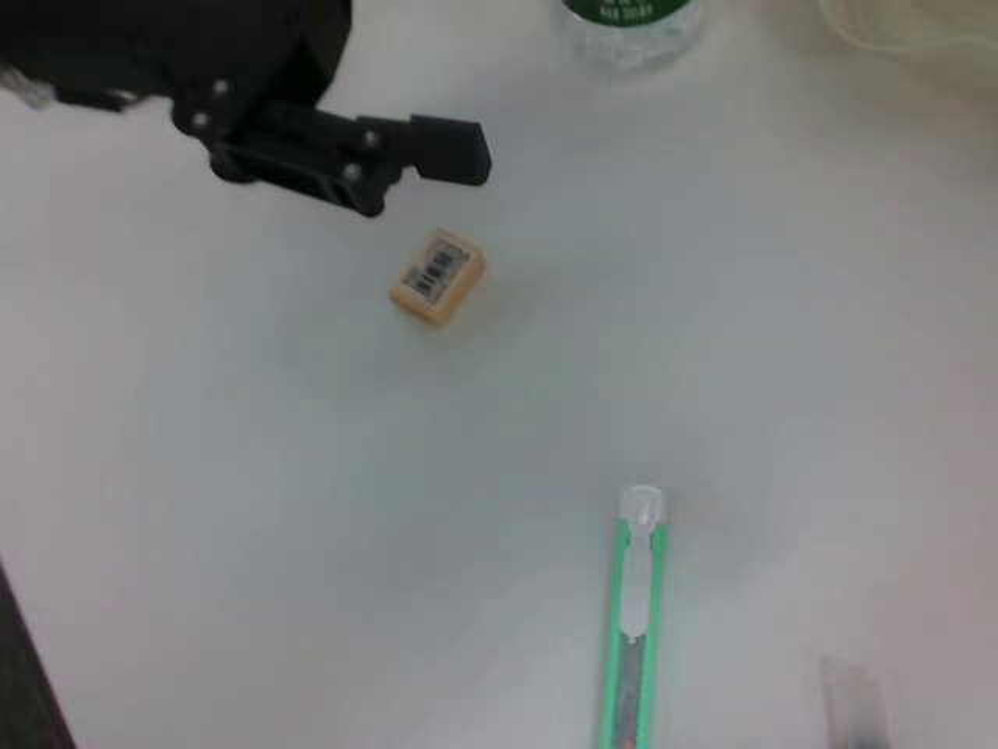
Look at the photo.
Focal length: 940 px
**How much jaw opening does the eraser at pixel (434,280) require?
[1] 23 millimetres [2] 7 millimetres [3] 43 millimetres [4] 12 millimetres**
[1] 23 millimetres

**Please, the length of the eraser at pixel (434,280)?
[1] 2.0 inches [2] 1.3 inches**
[2] 1.3 inches

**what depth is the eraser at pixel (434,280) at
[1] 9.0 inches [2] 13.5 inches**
[2] 13.5 inches

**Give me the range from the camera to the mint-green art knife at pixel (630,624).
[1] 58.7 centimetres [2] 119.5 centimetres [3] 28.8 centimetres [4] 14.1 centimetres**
[3] 28.8 centimetres

